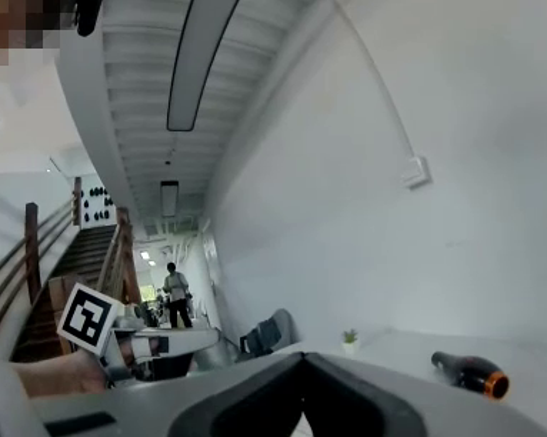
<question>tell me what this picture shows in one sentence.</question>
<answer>a wide-angle view over a pale tabletop in a white-walled room, with stairs on the left and a person standing in the background.</answer>
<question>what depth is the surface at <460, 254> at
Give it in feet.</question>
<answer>1.6</answer>
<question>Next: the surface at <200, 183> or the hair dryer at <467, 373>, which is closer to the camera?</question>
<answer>hair dryer at <467, 373></answer>
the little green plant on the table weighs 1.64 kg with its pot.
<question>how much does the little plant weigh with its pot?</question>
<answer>1.64 kg</answer>
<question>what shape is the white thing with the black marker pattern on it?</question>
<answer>a cube</answer>
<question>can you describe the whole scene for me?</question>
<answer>it's an indoor space with a long white wall on the right, a wooden staircase on the left and long light fixtures on the ceiling. a pale tabletop in front has a small green plant and a dark object with an orange end on it. someone is standing further back, and dark gripper jaws poke in at the bottom.</answer>
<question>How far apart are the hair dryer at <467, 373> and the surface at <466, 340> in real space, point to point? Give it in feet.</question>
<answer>0.9</answer>
